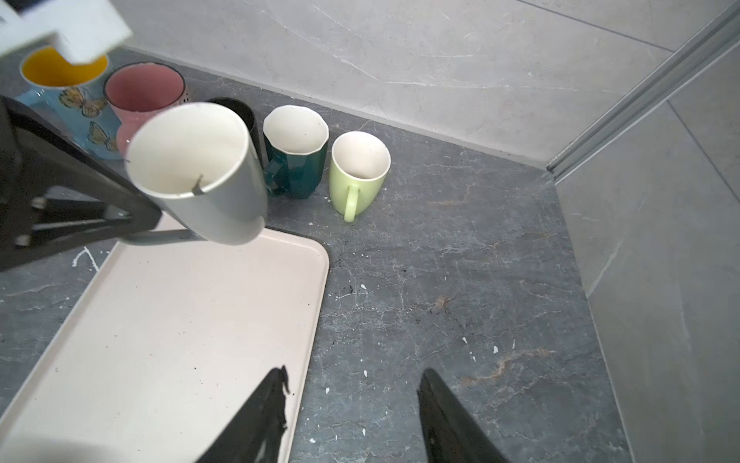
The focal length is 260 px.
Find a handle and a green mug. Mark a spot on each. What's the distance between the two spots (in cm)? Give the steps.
Handle: pixel (350, 209), depth ≈ 33.2 cm
Green mug: pixel (360, 156), depth ≈ 38.5 cm
Offset across the image ≈ 7.9 cm
Depth offset = 38.5 − 33.2 = 5.3 cm
Straight-line distance = √(offset across the image² + depth offset²) = √(7.9² + 5.3²) = 9.5 cm
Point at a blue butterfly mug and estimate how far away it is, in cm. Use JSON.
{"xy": [63, 95], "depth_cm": 30.0}
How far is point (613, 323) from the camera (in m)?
0.448
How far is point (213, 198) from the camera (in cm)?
17.3
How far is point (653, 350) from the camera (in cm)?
39.1
